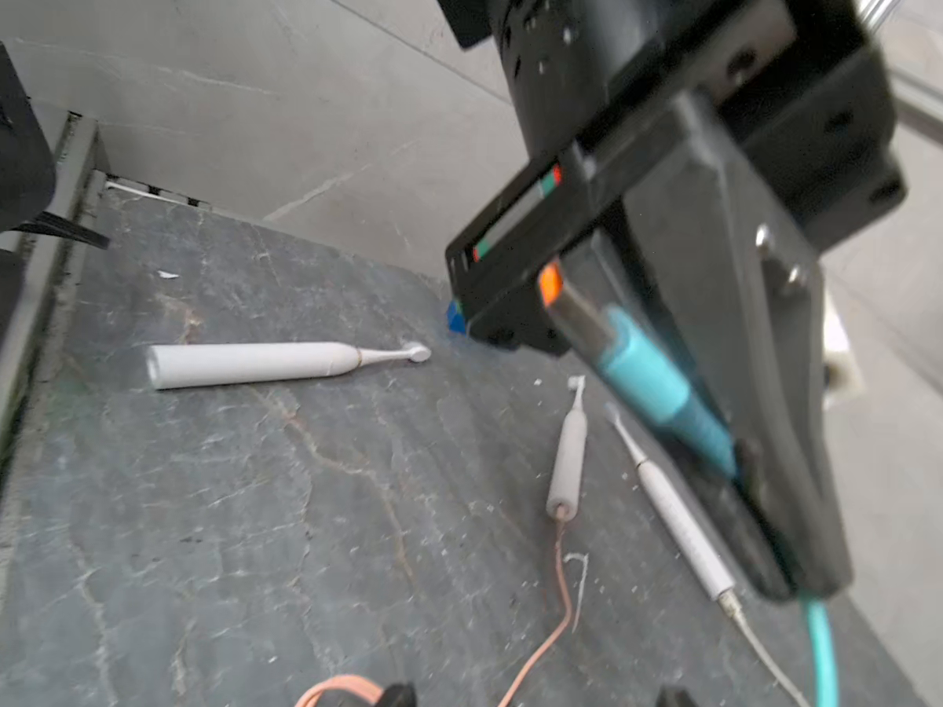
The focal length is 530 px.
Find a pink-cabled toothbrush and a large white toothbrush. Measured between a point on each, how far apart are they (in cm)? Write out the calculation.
Pink-cabled toothbrush: at (568, 459), depth ≈ 45.5 cm
Large white toothbrush: at (258, 364), depth ≈ 35.2 cm
Difference in the image plane ≈ 22.2 cm
Depth difference = 45.5 − 35.2 = 10.3 cm
Total distance = √(difference in the image plane² + depth difference²) = √(22.2² + 10.3²) = 24.5 cm
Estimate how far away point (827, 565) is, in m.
0.10
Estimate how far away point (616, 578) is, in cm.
41.7
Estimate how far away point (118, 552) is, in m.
0.25
